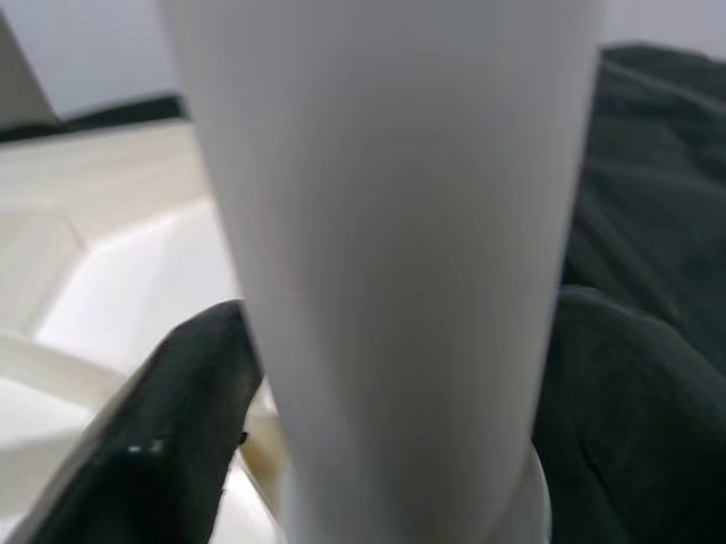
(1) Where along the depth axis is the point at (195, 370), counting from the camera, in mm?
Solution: 66 millimetres.
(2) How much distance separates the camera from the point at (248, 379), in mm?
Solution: 71 millimetres.
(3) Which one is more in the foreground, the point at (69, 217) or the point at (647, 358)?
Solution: The point at (647, 358).
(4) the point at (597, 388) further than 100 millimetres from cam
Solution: No.
